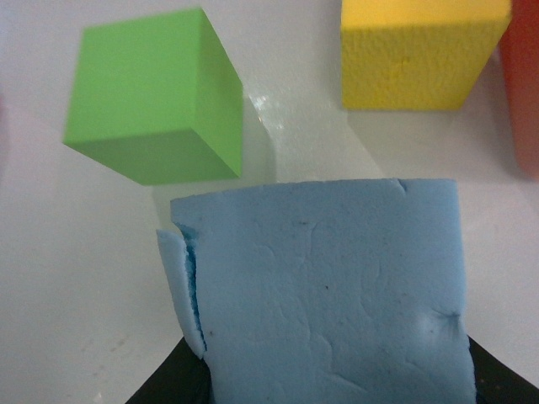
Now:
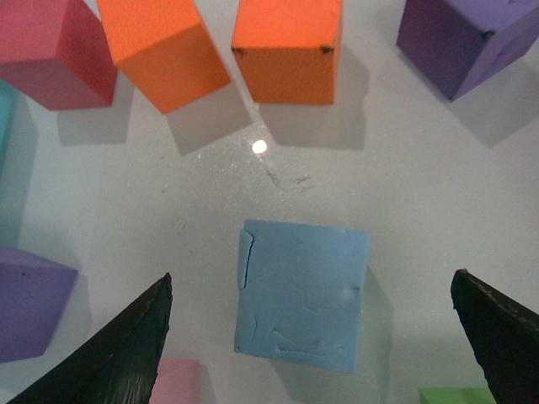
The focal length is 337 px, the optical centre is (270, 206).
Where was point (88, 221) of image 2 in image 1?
out of view
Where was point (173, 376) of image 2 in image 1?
out of view
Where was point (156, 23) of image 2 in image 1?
out of view
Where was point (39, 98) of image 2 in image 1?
out of view
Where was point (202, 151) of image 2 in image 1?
out of view
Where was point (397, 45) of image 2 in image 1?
out of view
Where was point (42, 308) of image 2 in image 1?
out of view
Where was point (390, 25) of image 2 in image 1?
out of view
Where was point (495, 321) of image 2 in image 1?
on the gripper
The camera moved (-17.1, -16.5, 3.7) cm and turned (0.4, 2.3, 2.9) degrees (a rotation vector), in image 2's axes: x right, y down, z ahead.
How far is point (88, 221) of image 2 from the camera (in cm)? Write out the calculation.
In image 1: out of view, so can't triangulate
Depth: about 24.9 cm
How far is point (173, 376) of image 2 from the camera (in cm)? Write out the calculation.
In image 1: out of view, so can't triangulate
Depth: about 17.3 cm
